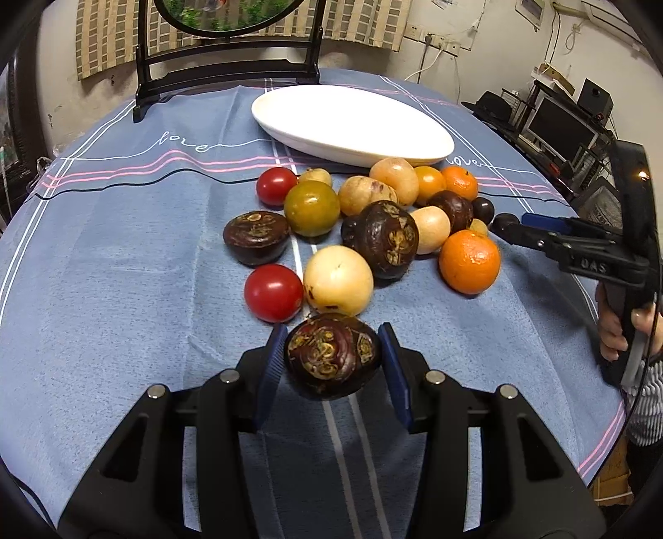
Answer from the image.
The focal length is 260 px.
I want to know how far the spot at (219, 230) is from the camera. 0.166 metres
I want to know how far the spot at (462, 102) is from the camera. 1.054 metres
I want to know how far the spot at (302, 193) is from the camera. 0.158 metres
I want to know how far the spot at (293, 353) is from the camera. 0.100 metres
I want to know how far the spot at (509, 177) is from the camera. 0.307 metres
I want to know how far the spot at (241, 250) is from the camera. 0.142 metres
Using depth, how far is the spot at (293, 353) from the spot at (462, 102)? 1.515 metres
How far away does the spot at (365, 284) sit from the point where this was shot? 0.126 metres
